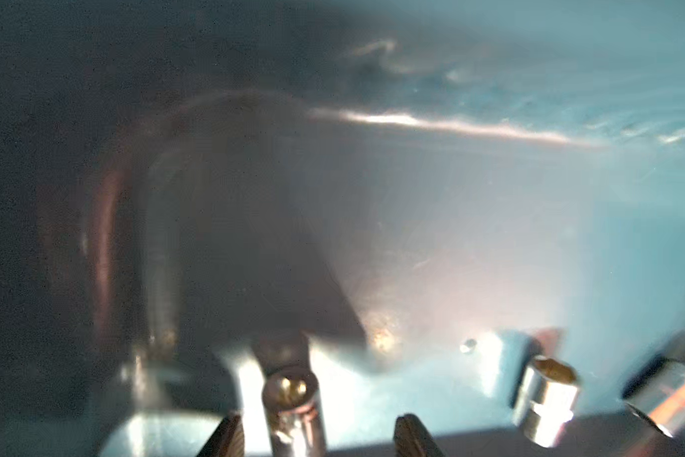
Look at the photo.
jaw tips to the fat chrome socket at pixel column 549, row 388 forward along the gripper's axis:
18 mm.
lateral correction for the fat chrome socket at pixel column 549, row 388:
Right.
